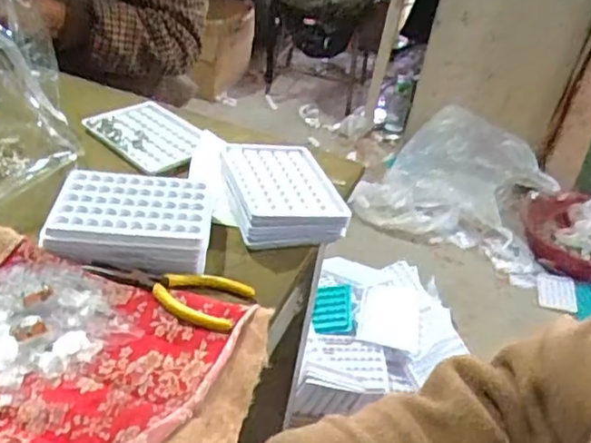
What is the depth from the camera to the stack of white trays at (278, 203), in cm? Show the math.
Edge pixels: (229, 206), (348, 206)
Physical span parallel to the image plane ≈ 11.2 cm
Span in the image = 348 - 229 = 119 px
Focal length ≈ 620 px
Depth = focal length · physical span / span in the image = 620 · 11.2 / 119 = 58.4 cm
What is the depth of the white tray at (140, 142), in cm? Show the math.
Edge pixels: (105, 112), (187, 164)
Physical span parallel to the image plane ≈ 10.5 cm
Span in the image = √((187 - 105)² + (164 - 112)²) = 97 px
Depth = focal length · physical span / span in the image = 620 · 10.5 / 97 = 67.1 cm
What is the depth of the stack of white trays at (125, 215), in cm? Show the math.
Edge pixels: (49, 210), (211, 230)
Physical span parallel to the image plane ≈ 13.6 cm
Span in the image = √((211 - 49)² + (230 - 210)²) = 163 px
Depth = focal length · physical span / span in the image = 620 · 13.6 / 163 = 51.7 cm
